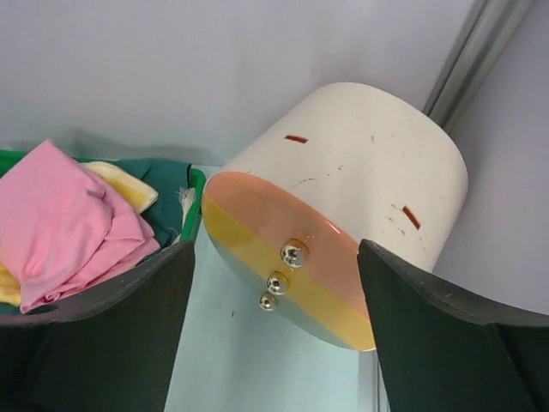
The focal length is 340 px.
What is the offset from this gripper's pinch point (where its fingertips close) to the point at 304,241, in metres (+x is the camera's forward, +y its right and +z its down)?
(0.118, 0.022, 0.010)

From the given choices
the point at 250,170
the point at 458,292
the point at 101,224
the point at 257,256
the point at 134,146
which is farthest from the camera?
the point at 134,146

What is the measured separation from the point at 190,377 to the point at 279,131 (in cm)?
33.1

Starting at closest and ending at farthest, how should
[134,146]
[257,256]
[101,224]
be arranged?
[257,256], [101,224], [134,146]

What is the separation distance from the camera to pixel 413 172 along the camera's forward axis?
0.927 ft

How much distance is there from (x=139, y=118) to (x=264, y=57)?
227 mm

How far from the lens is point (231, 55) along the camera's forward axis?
1.219 feet

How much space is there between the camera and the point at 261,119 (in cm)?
46.1

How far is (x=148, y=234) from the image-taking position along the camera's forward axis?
43.8cm

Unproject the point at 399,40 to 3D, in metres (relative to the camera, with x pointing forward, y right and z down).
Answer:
(0.332, 0.121, -0.167)

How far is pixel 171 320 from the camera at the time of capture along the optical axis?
0.116 metres

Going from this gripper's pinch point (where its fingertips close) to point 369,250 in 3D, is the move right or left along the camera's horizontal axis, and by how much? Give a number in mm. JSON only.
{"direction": "right", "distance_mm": 37}

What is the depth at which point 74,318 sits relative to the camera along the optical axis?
0.212 ft

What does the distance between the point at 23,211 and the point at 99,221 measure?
0.122 meters

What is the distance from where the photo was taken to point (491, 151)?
0.303 meters

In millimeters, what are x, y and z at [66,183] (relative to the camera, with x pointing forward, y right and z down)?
(445, -284, -34)

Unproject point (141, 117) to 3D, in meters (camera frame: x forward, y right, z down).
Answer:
(0.485, -0.198, -0.132)

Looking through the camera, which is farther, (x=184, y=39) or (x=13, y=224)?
(x=13, y=224)

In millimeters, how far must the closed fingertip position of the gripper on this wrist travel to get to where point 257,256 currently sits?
190

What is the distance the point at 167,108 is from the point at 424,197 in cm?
35.5

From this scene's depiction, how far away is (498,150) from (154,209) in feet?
1.410

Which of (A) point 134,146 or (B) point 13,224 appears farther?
(A) point 134,146

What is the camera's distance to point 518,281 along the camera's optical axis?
0.251 m

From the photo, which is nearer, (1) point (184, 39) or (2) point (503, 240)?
(2) point (503, 240)

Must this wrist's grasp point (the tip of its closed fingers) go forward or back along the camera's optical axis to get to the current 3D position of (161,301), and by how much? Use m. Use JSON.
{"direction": "back", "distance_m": 0.044}

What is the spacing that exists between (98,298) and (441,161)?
11.89 inches

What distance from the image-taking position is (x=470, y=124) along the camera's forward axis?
1.139 feet
